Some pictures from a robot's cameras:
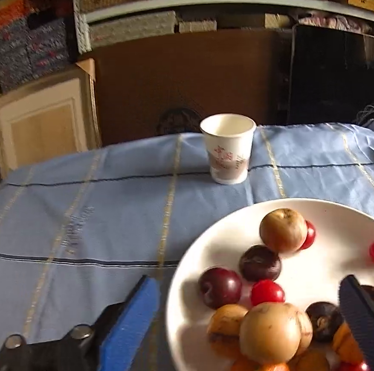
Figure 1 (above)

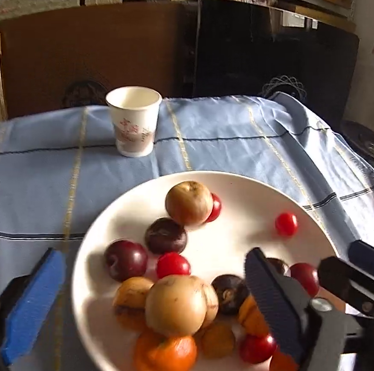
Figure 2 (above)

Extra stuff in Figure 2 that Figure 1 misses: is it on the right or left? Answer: right
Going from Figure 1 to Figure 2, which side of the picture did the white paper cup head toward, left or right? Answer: left
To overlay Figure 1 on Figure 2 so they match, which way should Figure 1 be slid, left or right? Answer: left
